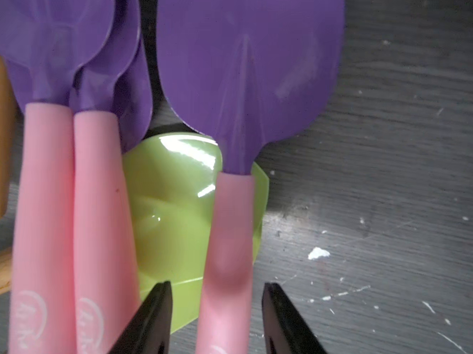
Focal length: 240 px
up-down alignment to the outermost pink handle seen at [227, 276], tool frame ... Up: 0.9 centimeters
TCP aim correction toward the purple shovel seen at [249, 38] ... Right: 0.9 centimeters, then up: 8.5 centimeters
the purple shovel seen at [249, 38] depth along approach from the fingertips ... 3.9 centimeters
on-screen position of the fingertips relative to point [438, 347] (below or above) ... Above
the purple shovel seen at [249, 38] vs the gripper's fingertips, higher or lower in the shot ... Higher
